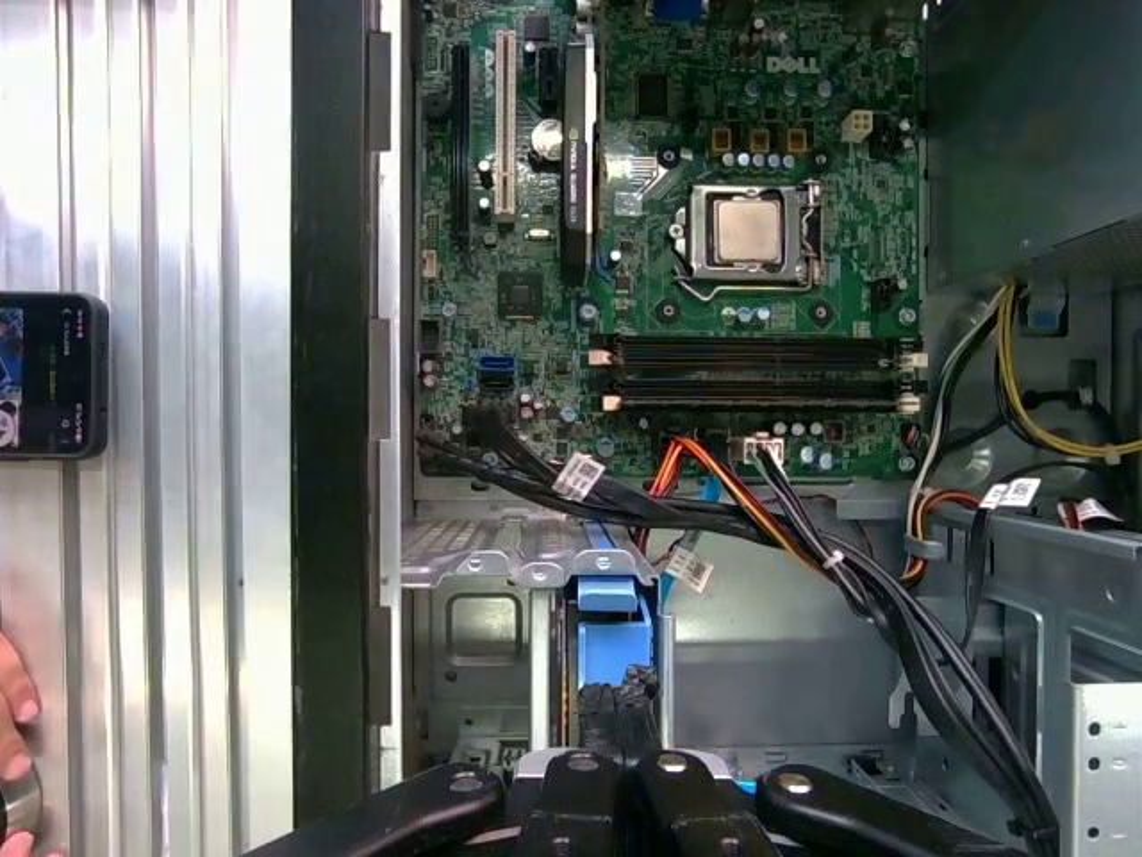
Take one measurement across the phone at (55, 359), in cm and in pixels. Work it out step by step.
Real size ≈ 7.9 cm
Edge pixels: (55, 293), (55, 459)
Size in pixels = 459 - 293 = 166 px
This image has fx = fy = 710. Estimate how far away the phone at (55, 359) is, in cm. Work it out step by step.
Depth = focal length · real size / size in pixels = 710 · 7.9 / 166 = 33.8 cm
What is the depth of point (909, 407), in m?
0.326
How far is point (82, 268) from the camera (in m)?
0.344
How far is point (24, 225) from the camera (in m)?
0.344
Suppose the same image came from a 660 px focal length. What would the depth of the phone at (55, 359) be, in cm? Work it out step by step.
Depth = focal length · real size / size in pixels = 660 · 7.9 / 166 = 31.4 cm
